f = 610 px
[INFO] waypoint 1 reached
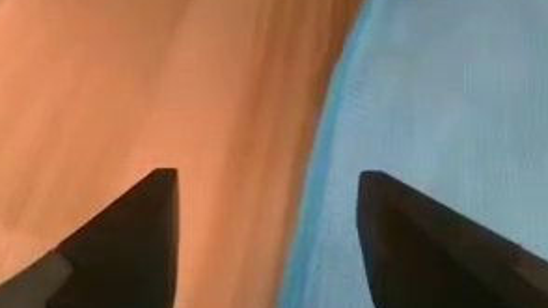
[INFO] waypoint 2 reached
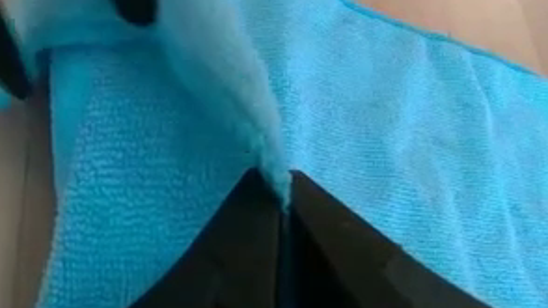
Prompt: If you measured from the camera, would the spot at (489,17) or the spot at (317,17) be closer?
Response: Closer: the spot at (317,17)

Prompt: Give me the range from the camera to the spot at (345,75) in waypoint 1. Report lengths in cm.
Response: I'd say 15.8 cm.

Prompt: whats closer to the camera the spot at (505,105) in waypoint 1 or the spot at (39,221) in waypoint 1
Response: The nearer one is the spot at (39,221) in waypoint 1.

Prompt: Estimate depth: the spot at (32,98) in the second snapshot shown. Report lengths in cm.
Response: Estimated at 17.7 cm.

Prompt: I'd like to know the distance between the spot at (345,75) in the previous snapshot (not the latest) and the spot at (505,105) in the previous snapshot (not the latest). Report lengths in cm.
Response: Looks like 4.3 cm.

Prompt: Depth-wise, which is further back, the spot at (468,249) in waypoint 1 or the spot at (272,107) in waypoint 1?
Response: The spot at (272,107) in waypoint 1 is farther.

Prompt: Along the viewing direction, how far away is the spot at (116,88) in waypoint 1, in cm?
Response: Somewhere near 14.2 cm.

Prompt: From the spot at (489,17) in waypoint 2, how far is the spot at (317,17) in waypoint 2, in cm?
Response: I get 13.6 cm.

